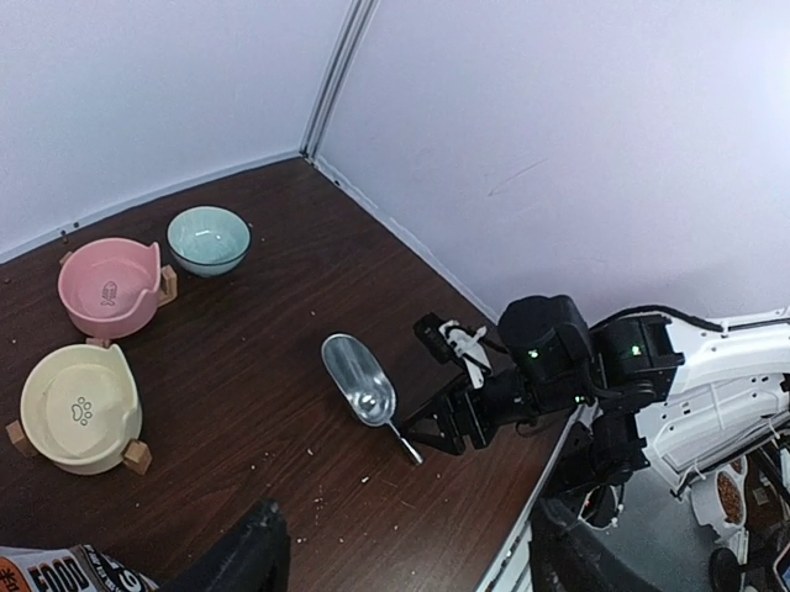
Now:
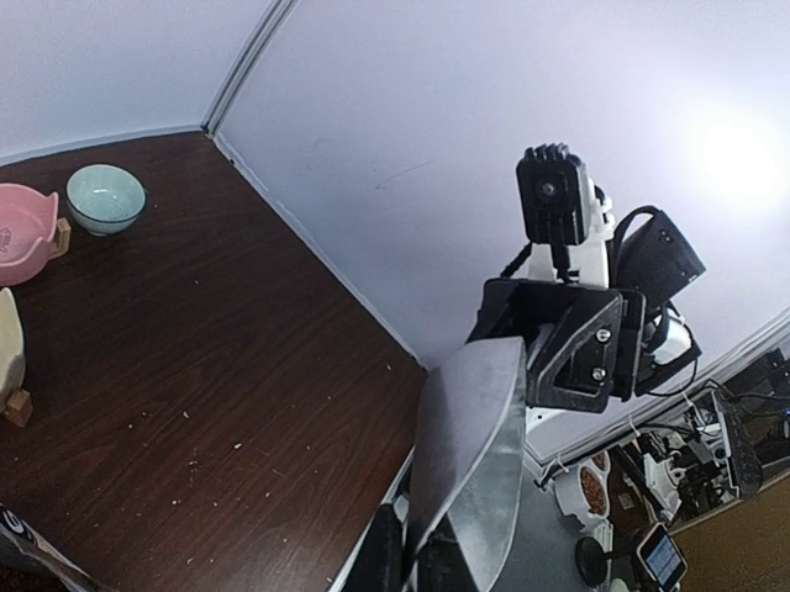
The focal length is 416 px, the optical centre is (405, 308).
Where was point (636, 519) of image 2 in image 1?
[770, 517]
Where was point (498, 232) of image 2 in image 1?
[626, 226]
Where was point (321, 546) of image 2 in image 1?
[450, 577]
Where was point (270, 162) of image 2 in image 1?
[376, 178]
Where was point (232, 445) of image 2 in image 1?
[359, 480]
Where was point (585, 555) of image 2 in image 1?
[719, 569]
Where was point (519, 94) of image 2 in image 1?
[622, 76]
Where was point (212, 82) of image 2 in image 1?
[303, 106]
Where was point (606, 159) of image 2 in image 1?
[725, 137]
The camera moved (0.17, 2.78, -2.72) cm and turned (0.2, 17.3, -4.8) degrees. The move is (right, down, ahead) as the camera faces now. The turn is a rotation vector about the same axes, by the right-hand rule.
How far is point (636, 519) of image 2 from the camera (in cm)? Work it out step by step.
Match in image 1: (770, 517)
Lens distortion: too large to triangulate
Estimated depth ≈ 210.2 cm
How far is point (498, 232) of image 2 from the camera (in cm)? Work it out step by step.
Match in image 1: (626, 226)
Lens distortion: too large to triangulate
Estimated depth ≈ 66.9 cm
